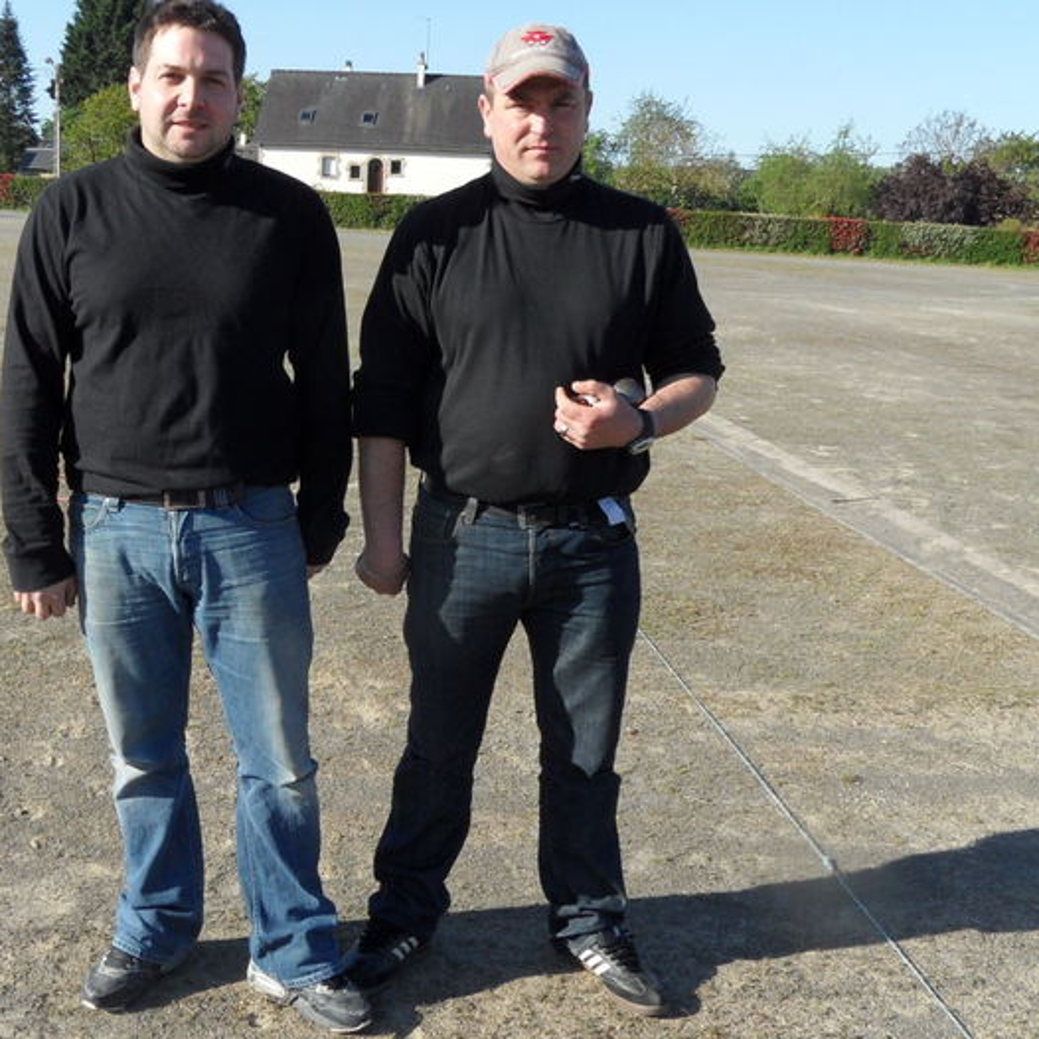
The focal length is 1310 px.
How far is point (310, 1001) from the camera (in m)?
2.443
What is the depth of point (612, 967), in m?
2.520
